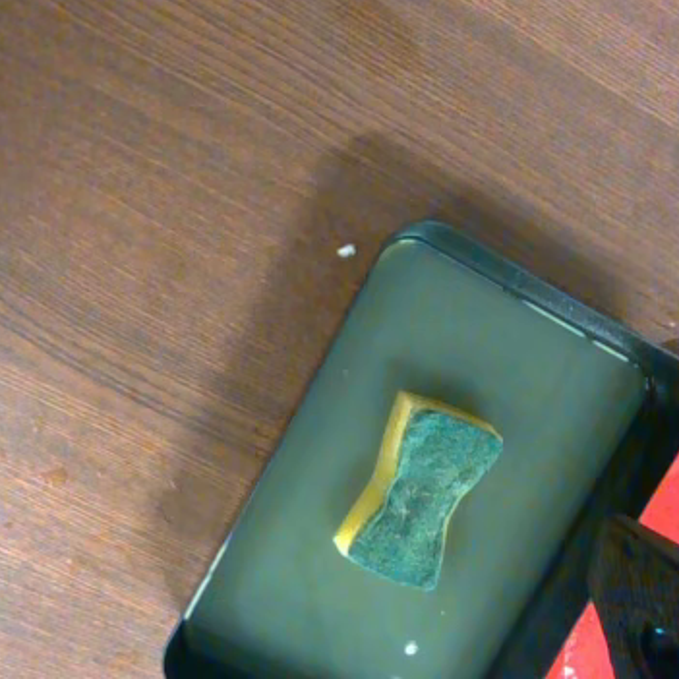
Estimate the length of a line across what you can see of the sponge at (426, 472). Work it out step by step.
Actual size ≈ 9.7 cm
Edges: (381, 576), (455, 408)
Apparent size = √((455 - 381)² + (576 - 408)²) = 184 px
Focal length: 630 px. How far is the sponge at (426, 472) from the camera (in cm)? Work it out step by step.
Distance from the camera = focal length × actual size / apparent size = 630 × 9.7 / 184 = 33.2 cm
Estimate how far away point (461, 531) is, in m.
0.357
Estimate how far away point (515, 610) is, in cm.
36.4
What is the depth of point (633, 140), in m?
0.344
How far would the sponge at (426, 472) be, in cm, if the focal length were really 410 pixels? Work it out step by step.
Distance from the camera = focal length × actual size / apparent size = 410 × 9.7 / 184 = 21.6 cm
